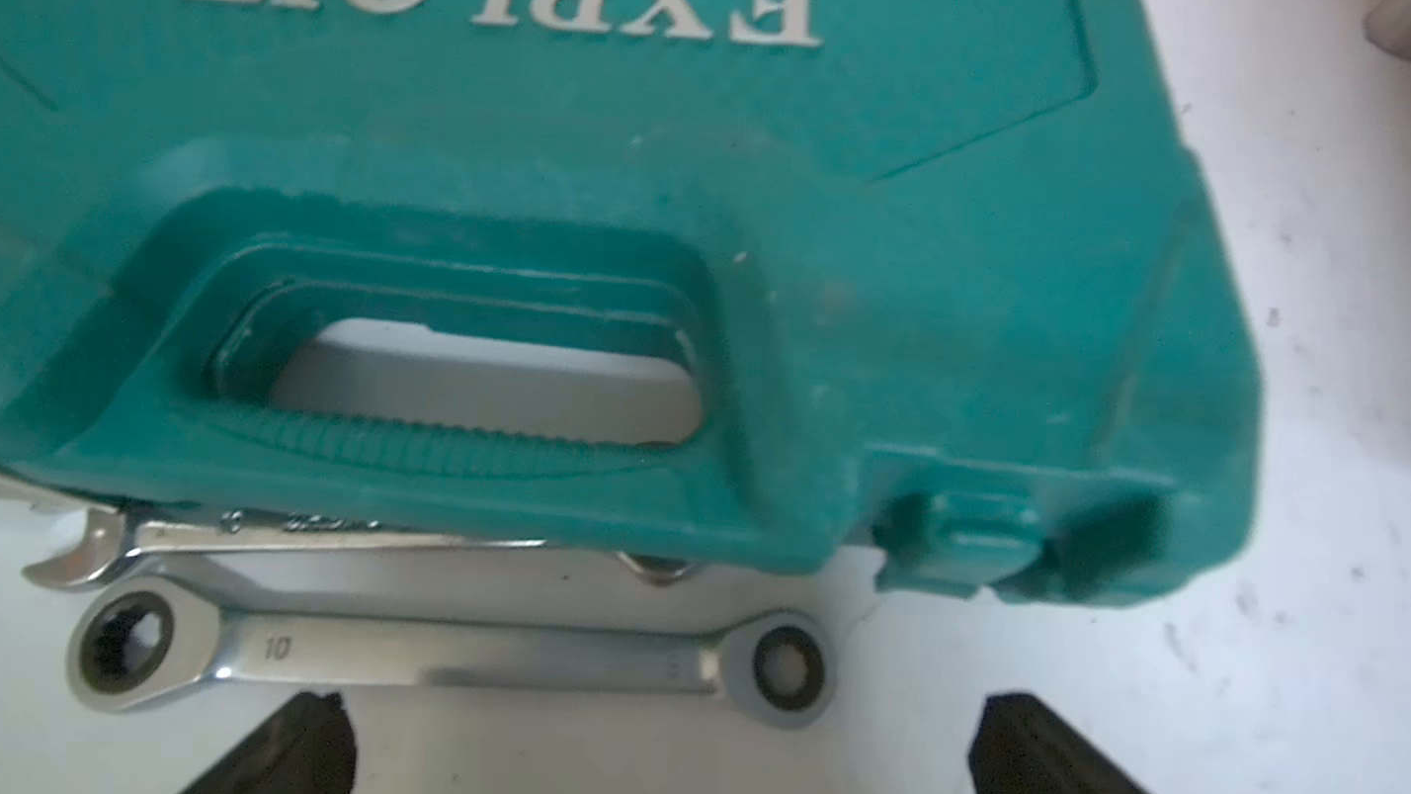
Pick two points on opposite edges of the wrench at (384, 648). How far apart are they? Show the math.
True span: about 14.0 cm
Opposite edges: (70, 641), (830, 660)
Apparent span = sqrt((830 - 70)^2 + (660 - 641)^2) = 760 px
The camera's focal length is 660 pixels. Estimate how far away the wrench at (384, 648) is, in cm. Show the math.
Depth = focal length * true span / apparent span = 660 * 14.0 / 760 = 12.2 cm
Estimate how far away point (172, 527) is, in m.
0.13
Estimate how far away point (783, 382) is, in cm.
8.9
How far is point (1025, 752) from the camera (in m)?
0.08
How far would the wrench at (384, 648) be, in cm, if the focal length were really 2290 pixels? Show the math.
Depth = focal length * true span / apparent span = 2290 * 14.0 / 760 = 42.2 cm
